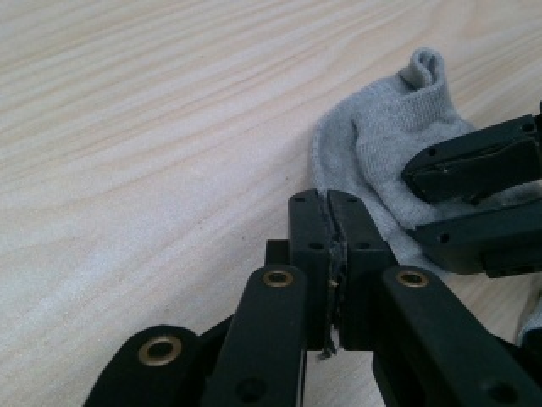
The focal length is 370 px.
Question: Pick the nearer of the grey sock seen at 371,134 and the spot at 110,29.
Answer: grey sock seen at 371,134

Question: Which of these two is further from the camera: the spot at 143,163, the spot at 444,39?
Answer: spot at 444,39

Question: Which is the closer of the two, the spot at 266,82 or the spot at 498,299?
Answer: spot at 498,299

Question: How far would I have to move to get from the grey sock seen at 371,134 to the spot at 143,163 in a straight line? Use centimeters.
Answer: 8.3

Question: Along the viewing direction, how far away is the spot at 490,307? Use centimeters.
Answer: 12.2

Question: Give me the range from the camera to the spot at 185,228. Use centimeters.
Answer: 12.5

